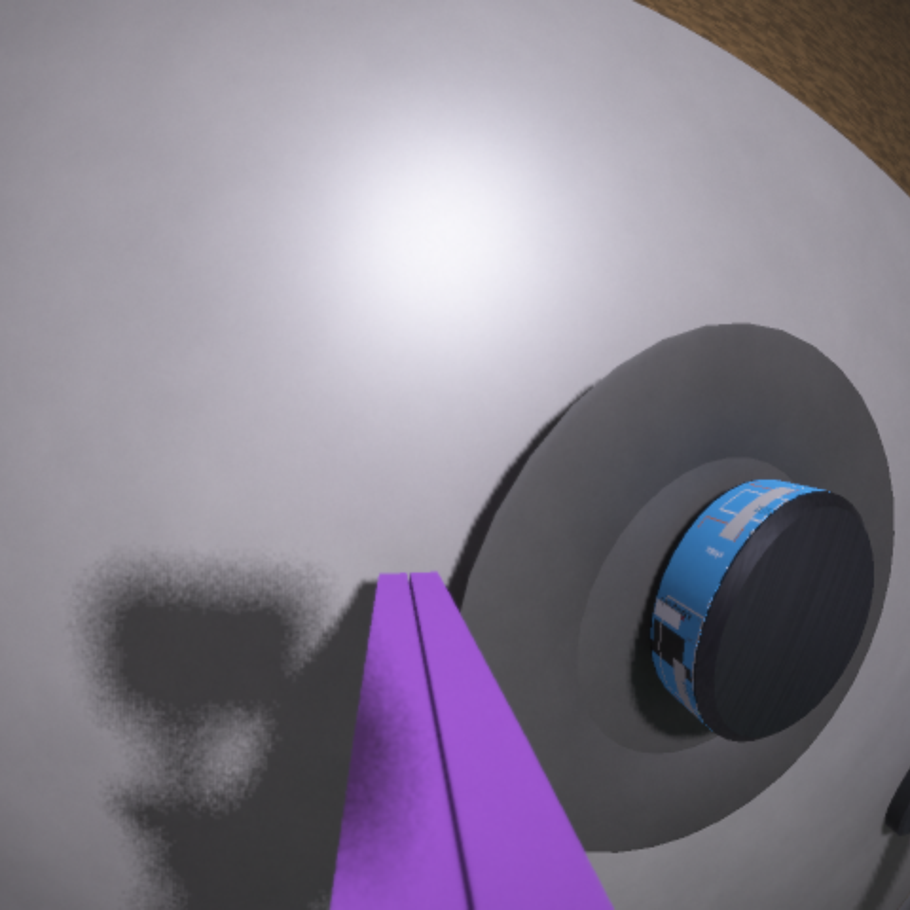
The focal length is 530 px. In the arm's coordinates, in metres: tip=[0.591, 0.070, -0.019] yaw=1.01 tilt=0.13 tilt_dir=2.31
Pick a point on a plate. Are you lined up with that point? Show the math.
Plate: pixel (613, 556)
Spot straight below the gripper: (401, 577)
Error right in the image ≈ 0.065 m
Error up in the image ≈ 0.004 m
Image right, in the arm's axes = (cos(yaw), sin(yaw)) = (cos(1.01), sin(1.01)) = (0.532, 0.847)
Image up, in the arm's axes = (-sin(yaw), cos(yaw)) = (-0.847, 0.532)
Move = error right · image right + error up · image up = 0.065 · (0.532, 0.847) + 0.004 · (-0.847, 0.532) = (0.031, 0.057) m
New position = tip + move = (0.591, 0.070) + (0.031, 0.057) = (0.622, 0.127) m
Length of the move = √(0.031² + 0.057²) = 0.065 m
Lined up (within 0.02 m)? 0.065 ≥ 0.02, so no
